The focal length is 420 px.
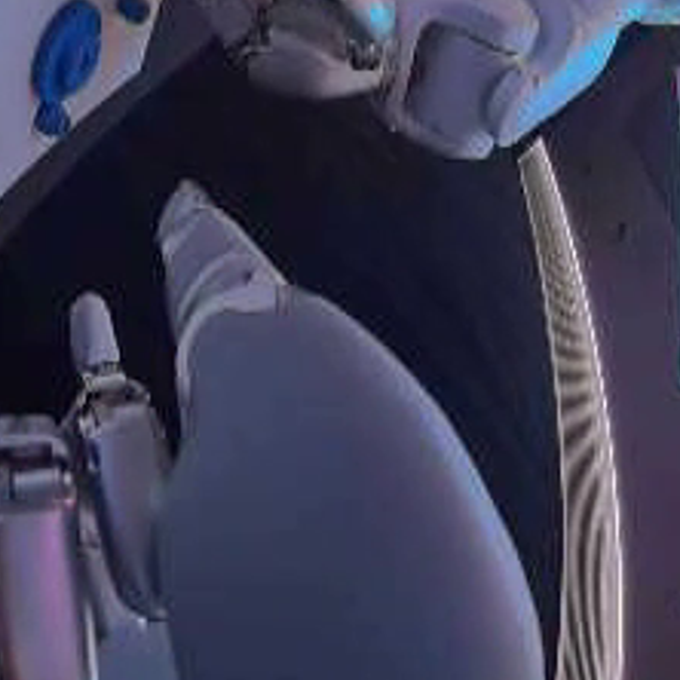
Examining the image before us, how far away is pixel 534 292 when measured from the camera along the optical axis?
1886 mm

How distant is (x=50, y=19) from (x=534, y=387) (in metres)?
1.642

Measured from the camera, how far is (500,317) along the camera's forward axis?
5.058 feet

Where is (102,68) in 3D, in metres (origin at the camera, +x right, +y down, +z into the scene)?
(-0.182, -0.186, 0.274)

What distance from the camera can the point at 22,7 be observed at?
0.474 feet

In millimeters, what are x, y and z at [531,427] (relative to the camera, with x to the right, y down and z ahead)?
(678, 227, 1395)

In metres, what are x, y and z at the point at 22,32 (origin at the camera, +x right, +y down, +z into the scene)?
(-0.159, -0.142, 0.155)

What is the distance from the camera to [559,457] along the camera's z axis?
146.1 cm

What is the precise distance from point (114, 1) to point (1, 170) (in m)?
0.132

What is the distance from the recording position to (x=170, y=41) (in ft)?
1.315

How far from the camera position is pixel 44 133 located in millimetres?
220

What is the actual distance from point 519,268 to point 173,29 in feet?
5.891

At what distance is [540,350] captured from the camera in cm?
168.1

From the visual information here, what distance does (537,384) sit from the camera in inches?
60.90

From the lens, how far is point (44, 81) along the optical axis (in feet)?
0.618
